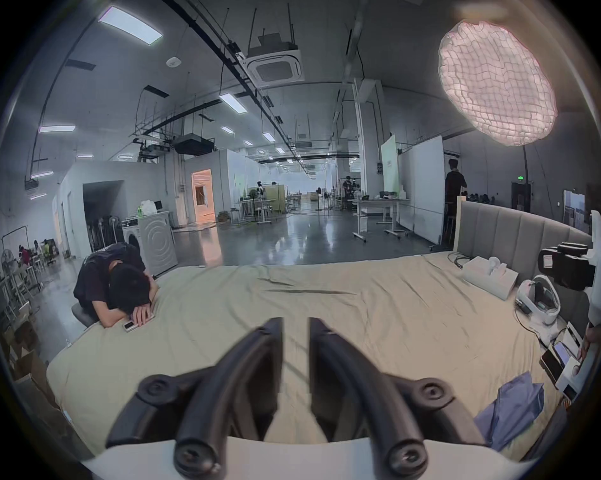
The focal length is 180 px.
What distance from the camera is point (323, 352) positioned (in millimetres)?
72

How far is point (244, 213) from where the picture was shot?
6.62 meters

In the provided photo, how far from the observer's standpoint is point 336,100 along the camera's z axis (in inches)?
216.81

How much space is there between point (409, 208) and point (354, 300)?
3694 mm

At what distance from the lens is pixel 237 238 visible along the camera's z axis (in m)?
4.02

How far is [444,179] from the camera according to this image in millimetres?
2062

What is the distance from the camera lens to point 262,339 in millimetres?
78

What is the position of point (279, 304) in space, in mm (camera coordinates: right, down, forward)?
(-79, 242, 650)

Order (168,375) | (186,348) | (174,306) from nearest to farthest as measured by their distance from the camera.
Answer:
1. (168,375)
2. (186,348)
3. (174,306)

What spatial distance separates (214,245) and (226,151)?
4776mm

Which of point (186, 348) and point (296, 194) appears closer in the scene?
point (186, 348)

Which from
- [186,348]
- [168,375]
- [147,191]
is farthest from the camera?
[147,191]

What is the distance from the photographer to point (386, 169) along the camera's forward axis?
3.98 metres

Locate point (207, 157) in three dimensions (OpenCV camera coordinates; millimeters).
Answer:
(-3884, -3495, 6434)

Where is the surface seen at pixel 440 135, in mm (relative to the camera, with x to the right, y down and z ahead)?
(2124, -1592, 1890)

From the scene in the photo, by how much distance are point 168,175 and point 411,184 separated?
27.222 ft

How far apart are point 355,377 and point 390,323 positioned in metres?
0.55

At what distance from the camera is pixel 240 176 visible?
7187mm

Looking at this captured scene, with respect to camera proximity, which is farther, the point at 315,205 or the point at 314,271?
the point at 315,205

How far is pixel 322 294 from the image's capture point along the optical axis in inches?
27.53

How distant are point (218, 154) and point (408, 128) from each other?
7.66m

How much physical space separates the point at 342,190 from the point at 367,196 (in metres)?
4.05
